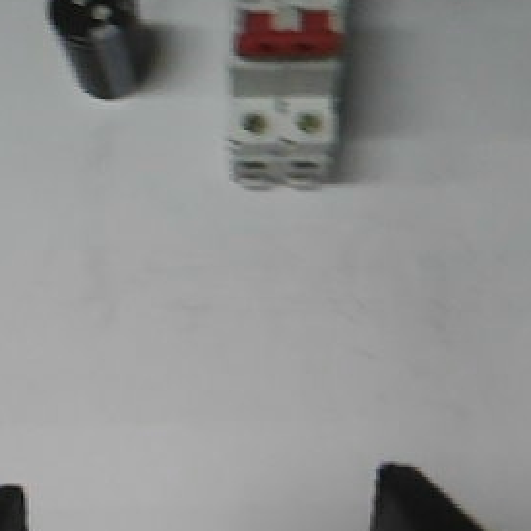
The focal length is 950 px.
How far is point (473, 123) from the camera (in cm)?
35.3
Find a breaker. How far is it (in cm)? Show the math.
Position in the image: (285, 61)
Endpoints: (229, 62), (341, 65)
Size in pixels = sqrt((341 - 229)^2 + (65 - 62)^2) = 112 px
Real size ≈ 3.4 cm
Depth = focal length * real size / size in pixels = 950 * 3.4 / 112 = 28.8 cm
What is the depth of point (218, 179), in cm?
35.4
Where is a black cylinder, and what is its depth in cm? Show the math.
Position in the image: (105, 41)
Endpoints: (63, 44), (137, 19)
Size in pixels = sqrt((137 - 63)^2 + (44 - 19)^2) = 78 px
Real size ≈ 2.6 cm
Depth = focal length * real size / size in pixels = 950 * 2.6 / 78 = 31.7 cm
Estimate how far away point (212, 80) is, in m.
0.364
